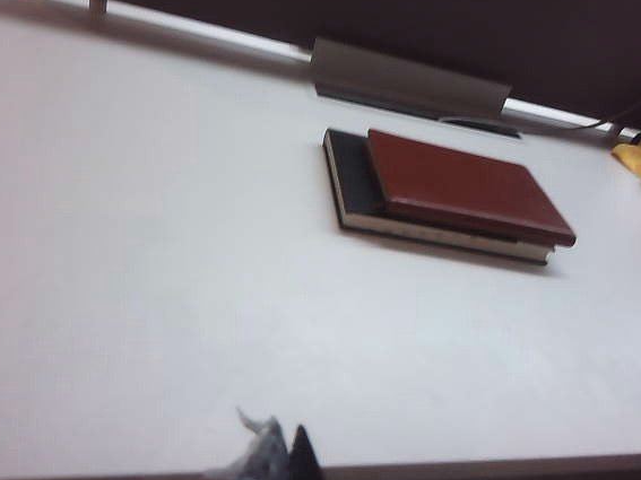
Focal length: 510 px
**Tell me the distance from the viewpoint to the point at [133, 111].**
57.2 cm

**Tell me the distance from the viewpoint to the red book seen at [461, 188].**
55.8 cm

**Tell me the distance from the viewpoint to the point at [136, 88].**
61.2 cm

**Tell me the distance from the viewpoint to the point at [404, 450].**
33.3 cm

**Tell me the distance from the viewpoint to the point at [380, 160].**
55.2 cm

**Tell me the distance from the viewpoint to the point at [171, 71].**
67.7 cm

